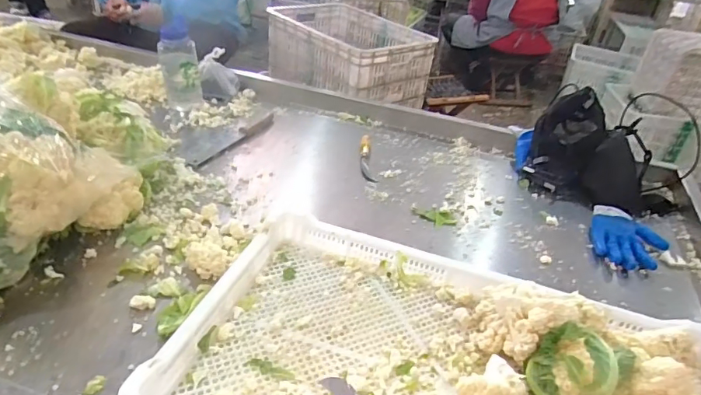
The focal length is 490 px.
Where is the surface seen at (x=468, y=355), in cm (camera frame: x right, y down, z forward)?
(16.5, 22.2, 68.6)

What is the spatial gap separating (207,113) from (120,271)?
556 millimetres

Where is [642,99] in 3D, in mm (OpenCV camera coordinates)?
(1114, -372, 1880)

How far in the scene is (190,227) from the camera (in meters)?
0.874

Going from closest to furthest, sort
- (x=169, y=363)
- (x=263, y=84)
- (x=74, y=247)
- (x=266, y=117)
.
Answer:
(x=169, y=363) → (x=74, y=247) → (x=266, y=117) → (x=263, y=84)

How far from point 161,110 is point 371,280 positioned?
0.757m

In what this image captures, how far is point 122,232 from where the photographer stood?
849mm

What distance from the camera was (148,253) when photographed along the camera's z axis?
81.3 cm

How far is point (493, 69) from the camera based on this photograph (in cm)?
232.8

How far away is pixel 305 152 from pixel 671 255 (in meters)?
0.768

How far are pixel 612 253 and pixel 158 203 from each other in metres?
0.849

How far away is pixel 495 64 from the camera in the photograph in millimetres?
2309

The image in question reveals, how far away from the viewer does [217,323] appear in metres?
0.686

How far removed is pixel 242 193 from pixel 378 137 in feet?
1.321

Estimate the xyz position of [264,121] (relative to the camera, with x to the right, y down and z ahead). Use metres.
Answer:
(-0.216, -0.191, 1.240)

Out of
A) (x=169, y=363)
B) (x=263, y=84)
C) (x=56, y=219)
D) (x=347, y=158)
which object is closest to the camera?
(x=169, y=363)

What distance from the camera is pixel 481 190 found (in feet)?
3.503

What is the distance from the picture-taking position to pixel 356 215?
0.972 meters

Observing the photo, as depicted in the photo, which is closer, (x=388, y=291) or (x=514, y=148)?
(x=388, y=291)

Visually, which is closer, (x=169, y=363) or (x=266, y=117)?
(x=169, y=363)

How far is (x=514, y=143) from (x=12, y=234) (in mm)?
1026

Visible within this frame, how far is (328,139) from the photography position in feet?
3.919

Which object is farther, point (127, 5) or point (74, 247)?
point (127, 5)
